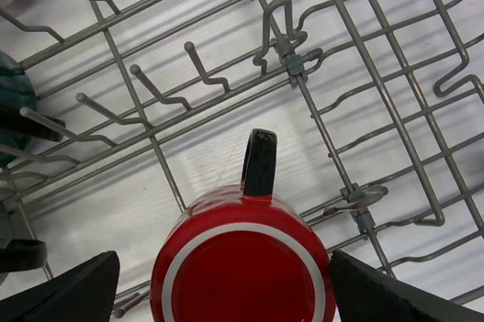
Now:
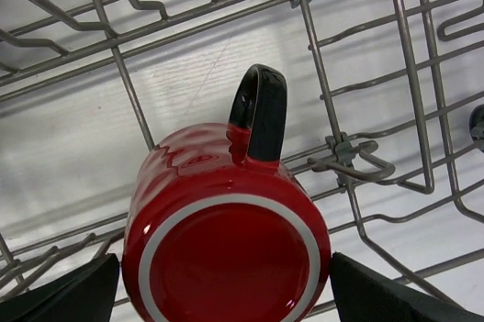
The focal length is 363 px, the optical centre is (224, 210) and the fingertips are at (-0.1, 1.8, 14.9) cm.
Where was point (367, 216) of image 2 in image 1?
[395, 261]
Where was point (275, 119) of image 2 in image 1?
[265, 163]
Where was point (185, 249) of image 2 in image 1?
[202, 273]
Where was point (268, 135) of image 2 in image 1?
[260, 175]
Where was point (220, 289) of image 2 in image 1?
[235, 311]
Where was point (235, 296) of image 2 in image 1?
[249, 319]
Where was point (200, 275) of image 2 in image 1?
[216, 298]
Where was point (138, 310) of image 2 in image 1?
out of view
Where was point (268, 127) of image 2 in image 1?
[259, 169]
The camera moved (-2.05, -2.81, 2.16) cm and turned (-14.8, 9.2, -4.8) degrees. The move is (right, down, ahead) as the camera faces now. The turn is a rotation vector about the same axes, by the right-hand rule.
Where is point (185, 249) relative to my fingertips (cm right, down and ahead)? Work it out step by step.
In image 1: (202, 273)
Lens distortion: small
Without the rotation = (202, 273) rotated by (14.8, -9.2, 4.8) degrees = (141, 174)
Parallax in y = 174 - 249 = -75 px
Pixels from centre = 174 - 210 = -36 px
Depth = (focal length * move down - pixels from centre * move ahead) / parallax = (363 * (-2.81) - (-36) * 2.16) / (-75) = (-1020.03 - (-77.76)) / (-75) = -942.27 / (-75) = 12.6 cm
Right of the camera = (x - centre x) * depth / focal length = (185 - 224) * 12.6 / 363 = -1.4 cm
Down from the camera = (y - centre y) * depth / focal length = (249 - 210) * 12.6 / 363 = 1.4 cm
From the fingertips = (right, down, depth) - fingertips = (-1.4, 1.4, 12.6) - (-0.1, 1.8, 14.9) = (-1.3, -0.4, -2.3) cm
Is that point where the fingertips would close? no
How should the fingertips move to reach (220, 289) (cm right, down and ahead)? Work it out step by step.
In image 1: (235, 311)
Lens distortion: small
Without the rotation = (235, 311) rotated by (14.8, -9.2, 4.8) degrees = (172, 213)
Parallax in y = 213 - 289 = -76 px
Pixels from centre = 213 - 210 = 3 px
Depth = (focal length * move down - pixels from centre * move ahead) / parallax = (363 * (-2.81) - 3 * 2.16) / (-76) = (-1020.03 - 6.48) / (-76) = -1026.51 / (-76) = 13.5 cm
Right of the camera = (x - centre x) * depth / focal length = (220 - 224) * 13.5 / 363 = -0.1 cm
Down from the camera = (y - centre y) * depth / focal length = (289 - 210) * 13.5 / 363 = 2.9 cm
From the fingertips = (right, down, depth) - fingertips = (-0.1, 2.9, 13.5) - (-0.1, 1.8, 14.9) = (0.0, 1.1, -1.4) cm
Is that point where the fingertips would close? yes
